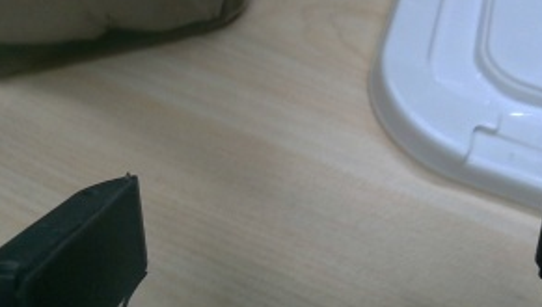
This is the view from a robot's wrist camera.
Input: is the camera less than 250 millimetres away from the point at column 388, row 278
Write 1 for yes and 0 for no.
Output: 1
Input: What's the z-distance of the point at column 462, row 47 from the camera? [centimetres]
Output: 15.3 centimetres
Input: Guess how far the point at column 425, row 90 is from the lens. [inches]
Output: 5.4 inches
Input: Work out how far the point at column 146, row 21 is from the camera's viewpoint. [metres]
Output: 0.156 metres
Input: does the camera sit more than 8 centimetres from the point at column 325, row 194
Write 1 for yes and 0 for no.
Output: 1
